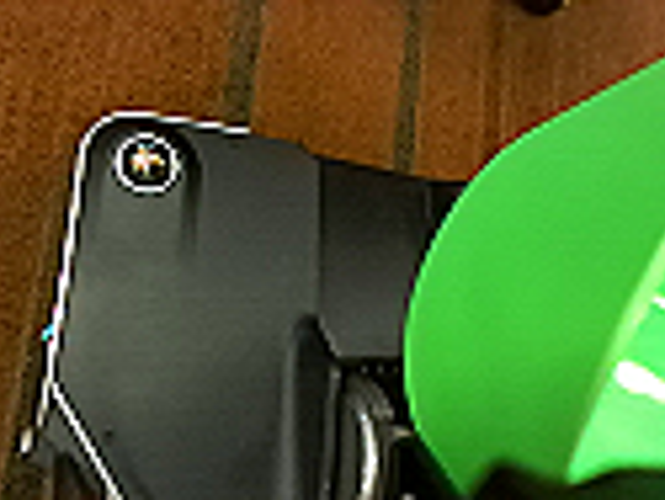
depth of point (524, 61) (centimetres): 108.4
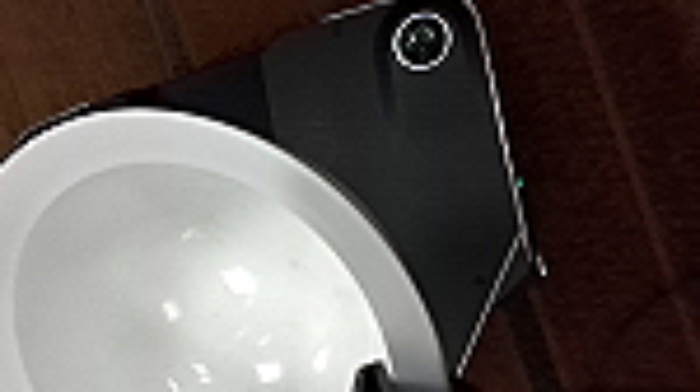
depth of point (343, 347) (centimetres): 14.6
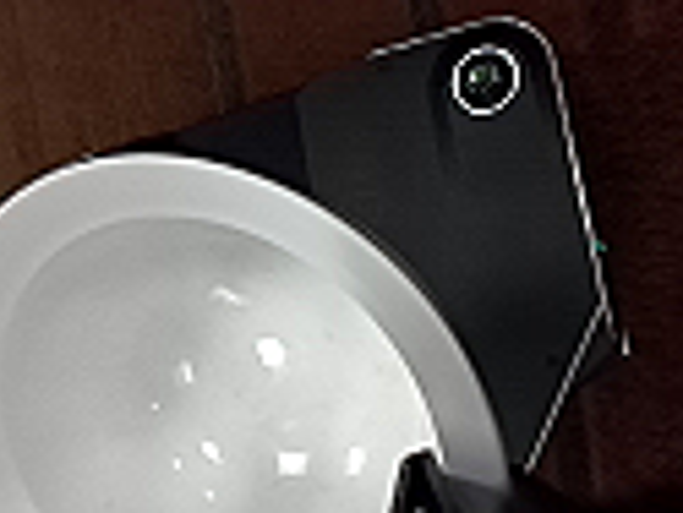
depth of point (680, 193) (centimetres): 56.1
